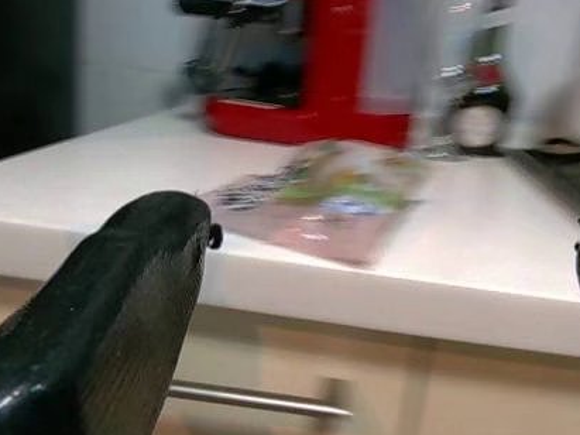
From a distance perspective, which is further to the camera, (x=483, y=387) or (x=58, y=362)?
(x=483, y=387)

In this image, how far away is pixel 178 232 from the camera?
88mm

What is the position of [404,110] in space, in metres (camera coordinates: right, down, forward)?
(0.137, -0.129, 0.670)

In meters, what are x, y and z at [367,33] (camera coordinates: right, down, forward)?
(0.086, -0.206, 0.619)

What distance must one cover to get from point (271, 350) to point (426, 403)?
3.95 inches

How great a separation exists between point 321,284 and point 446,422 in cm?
12.4

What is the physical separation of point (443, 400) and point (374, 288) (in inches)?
3.59

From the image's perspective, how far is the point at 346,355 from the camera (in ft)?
1.145

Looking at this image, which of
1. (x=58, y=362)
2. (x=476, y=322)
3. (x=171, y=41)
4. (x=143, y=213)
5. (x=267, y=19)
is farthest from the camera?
(x=171, y=41)

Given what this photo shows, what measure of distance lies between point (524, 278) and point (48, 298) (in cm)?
30.1

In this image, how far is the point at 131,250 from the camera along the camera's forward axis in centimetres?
7.6

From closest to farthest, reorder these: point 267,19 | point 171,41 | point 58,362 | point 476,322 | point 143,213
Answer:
point 58,362, point 143,213, point 476,322, point 267,19, point 171,41

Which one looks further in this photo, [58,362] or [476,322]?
[476,322]

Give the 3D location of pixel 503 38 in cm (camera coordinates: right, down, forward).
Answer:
(28.5, -23.9, 72.2)

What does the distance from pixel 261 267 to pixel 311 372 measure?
7.8 centimetres

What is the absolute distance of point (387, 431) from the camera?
362 millimetres

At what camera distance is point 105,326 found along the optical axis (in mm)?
65

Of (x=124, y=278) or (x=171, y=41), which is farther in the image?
(x=171, y=41)

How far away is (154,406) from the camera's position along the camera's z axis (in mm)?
85

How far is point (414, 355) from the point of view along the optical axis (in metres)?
0.343

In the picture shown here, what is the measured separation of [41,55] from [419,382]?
70.1 cm

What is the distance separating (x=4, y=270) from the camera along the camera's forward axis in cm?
35.7

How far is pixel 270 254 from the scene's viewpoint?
324mm
